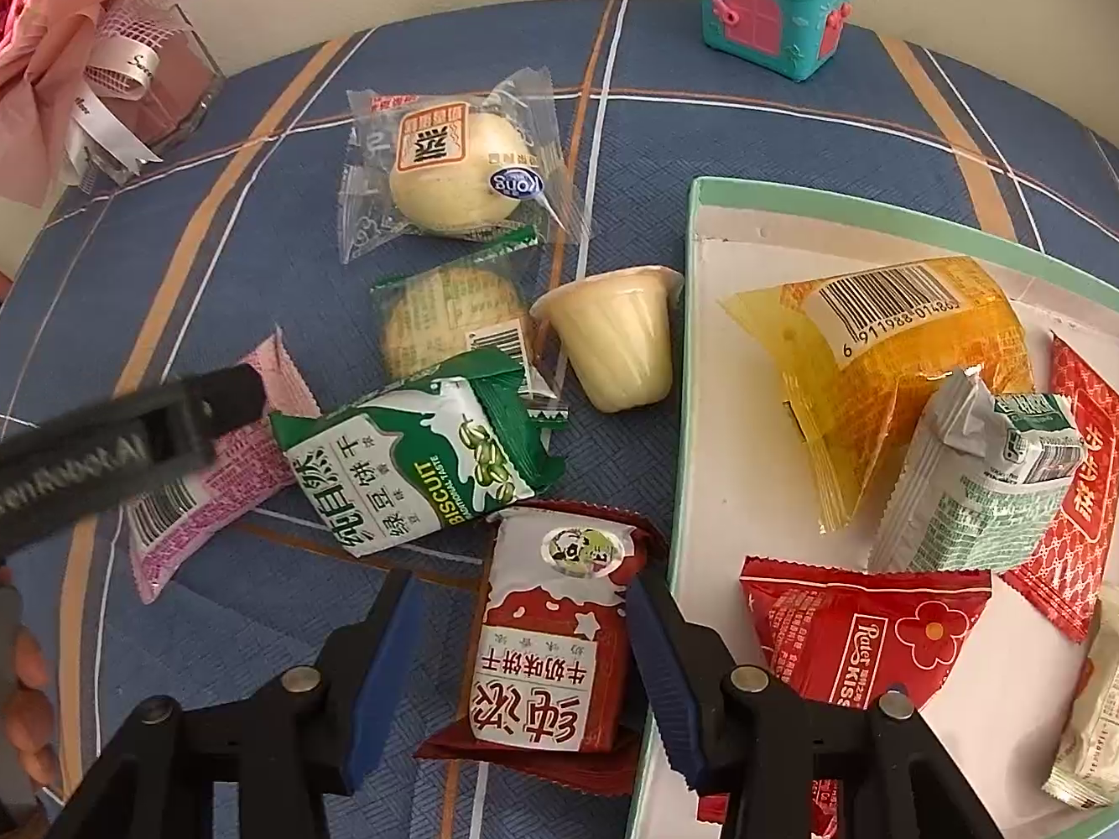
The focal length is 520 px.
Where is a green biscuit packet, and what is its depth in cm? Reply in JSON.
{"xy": [419, 466], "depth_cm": 13.6}
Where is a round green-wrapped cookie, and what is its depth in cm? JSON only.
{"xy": [451, 323], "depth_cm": 16.5}
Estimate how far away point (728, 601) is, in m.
0.137
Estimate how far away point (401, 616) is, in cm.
9.3
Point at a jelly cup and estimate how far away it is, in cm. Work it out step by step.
Position in the image: (615, 346)
Edges: (603, 273), (603, 413)
Apparent span = 413 − 273 = 140 px
Real span ≈ 4.1 cm
Distance = focal length × real span ÷ apparent span = 520 × 4.1 ÷ 140 = 15.2 cm
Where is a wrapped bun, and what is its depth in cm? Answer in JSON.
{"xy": [456, 169], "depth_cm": 16.3}
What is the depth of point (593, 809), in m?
0.125
